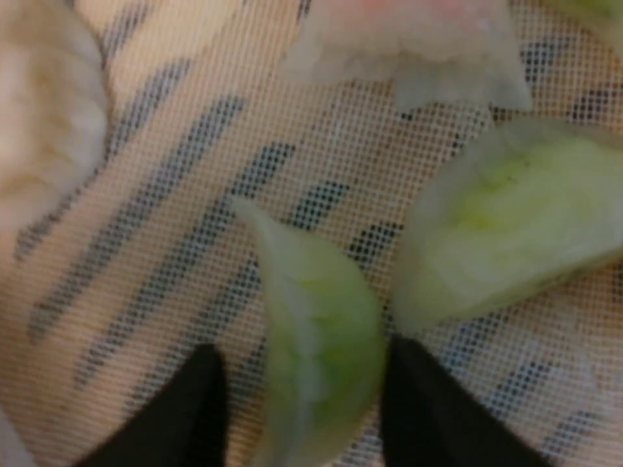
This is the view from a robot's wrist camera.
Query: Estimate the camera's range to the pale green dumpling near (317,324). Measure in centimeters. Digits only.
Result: 10.7
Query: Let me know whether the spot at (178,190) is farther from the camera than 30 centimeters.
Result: no
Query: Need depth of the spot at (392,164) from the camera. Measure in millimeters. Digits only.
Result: 119
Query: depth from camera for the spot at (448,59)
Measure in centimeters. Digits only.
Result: 11.3
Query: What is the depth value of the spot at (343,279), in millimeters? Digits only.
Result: 112
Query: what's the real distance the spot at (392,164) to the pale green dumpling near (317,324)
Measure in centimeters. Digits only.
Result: 3.6
